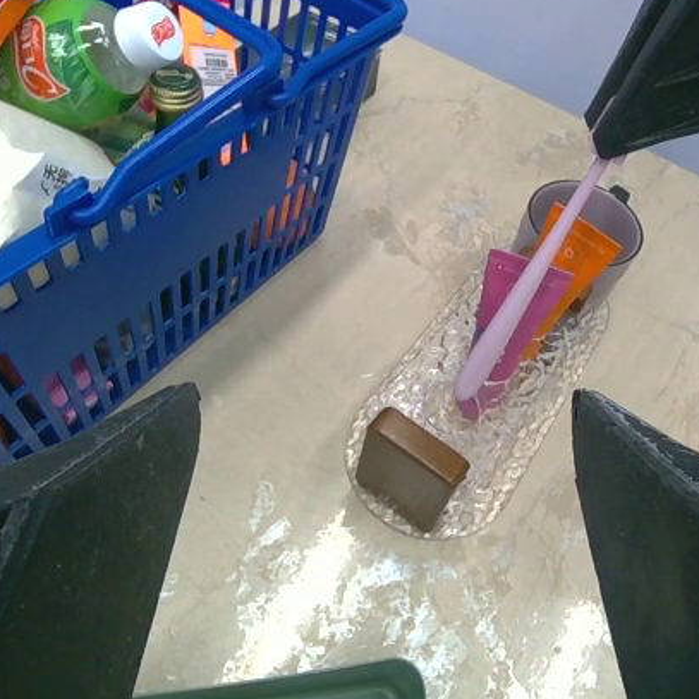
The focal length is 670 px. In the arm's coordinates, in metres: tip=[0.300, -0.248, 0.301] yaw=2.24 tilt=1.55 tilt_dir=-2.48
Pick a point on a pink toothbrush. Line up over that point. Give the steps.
Pink toothbrush: at (533, 277)
Where the gripper would land: (327, 679)
Error right in the picture ≈ 0.083 m
Error up in the picture ≈ 0.147 m
Picture right, in the arm's axes = (cos(yaw), sin(yaw)) = (cos(2.24), sin(2.24)) = (-0.620, 0.784)
Picture up, in the arm's axes = (-sin(yaw), cos(yaw)) = (-0.784, -0.620)
Move = error right × picture right + error up × picture up = 0.083 × (-0.620, 0.784) + 0.147 × (-0.784, -0.620) = (-0.167, -0.026) m
New position = tip + move = (0.300, -0.248) + (-0.167, -0.026) = (0.133, -0.274) m
Distance to move = √((-0.167)² + (-0.026)²) = 0.169 m
Already lined up (within 0.02 m)? 0.169 ≥ 0.02, so no
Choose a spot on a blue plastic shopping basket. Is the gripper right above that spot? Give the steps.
Blue plastic shopping basket: at (136, 265)
Where the gripper would land: (327, 679)
Error right in the picture ≈ -0.118 m
Error up in the picture ≈ 0.162 m
Picture right, in the arm's axes = (cos(yaw), sin(yaw)) = (cos(2.24), sin(2.24)) = (-0.620, 0.784)
Picture up, in the arm's axes = (-sin(yaw), cos(yaw)) = (-0.784, -0.620)
Move = error right × picture right + error up × picture up = -0.118 × (-0.620, 0.784) + 0.162 × (-0.784, -0.620) = (-0.054, -0.193) m
New position = tip + move = (0.300, -0.248) + (-0.054, -0.193) = (0.246, -0.441) m
Distance to move = √((-0.054)² + (-0.193)²) = 0.200 m
Lined up (within 0.02 m)? 0.200 ≥ 0.02, so no
